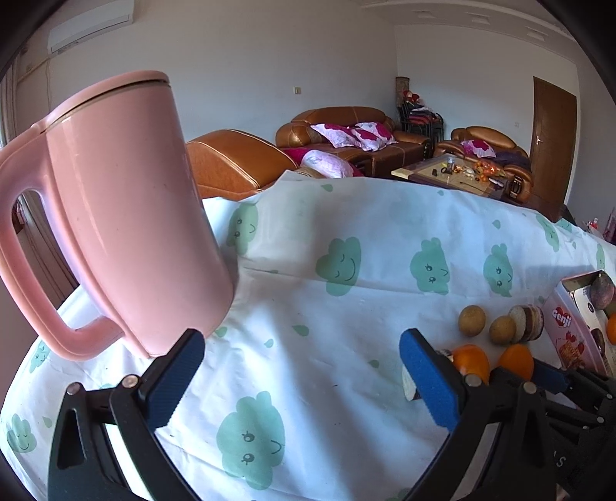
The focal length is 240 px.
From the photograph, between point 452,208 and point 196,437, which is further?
point 452,208

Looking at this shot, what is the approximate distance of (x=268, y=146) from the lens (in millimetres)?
1024

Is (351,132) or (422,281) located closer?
(422,281)

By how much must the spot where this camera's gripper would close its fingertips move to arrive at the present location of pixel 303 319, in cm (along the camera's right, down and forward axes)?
(0.2, 1.1, 5.9)

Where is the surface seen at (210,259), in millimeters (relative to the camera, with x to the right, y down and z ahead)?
(-78, -3, 194)

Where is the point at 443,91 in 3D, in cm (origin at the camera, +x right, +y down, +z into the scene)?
(244.7, -295.6, 267.7)

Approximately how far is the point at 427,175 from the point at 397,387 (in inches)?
65.15

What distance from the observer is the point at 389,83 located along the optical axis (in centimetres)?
301.7

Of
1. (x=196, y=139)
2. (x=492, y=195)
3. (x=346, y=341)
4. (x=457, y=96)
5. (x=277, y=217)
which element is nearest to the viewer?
(x=346, y=341)

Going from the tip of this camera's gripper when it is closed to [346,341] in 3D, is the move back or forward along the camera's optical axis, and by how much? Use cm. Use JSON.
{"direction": "forward", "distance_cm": 4.2}

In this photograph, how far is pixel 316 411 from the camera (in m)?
0.126

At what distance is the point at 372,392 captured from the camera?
0.452ft

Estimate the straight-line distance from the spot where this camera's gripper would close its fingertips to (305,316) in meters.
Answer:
0.063

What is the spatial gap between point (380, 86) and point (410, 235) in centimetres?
413.6

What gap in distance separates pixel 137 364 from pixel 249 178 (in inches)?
35.03

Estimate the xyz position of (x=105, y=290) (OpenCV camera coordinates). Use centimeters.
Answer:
(-13.7, 1.9, 12.2)

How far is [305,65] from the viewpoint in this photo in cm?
202.9

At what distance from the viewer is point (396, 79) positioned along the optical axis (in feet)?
10.216

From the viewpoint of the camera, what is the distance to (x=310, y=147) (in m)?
2.025

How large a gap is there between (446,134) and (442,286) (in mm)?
4414

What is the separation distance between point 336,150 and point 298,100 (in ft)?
3.300

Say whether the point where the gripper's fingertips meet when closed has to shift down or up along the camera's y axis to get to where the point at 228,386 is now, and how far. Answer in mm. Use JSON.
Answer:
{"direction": "down", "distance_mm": 53}

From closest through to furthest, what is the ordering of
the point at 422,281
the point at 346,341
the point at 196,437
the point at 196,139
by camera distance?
the point at 196,437 → the point at 346,341 → the point at 422,281 → the point at 196,139

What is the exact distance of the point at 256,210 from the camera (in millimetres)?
251

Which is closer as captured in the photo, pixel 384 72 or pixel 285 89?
pixel 285 89

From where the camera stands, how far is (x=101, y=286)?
12.0 cm

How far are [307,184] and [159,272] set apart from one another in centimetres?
18.0
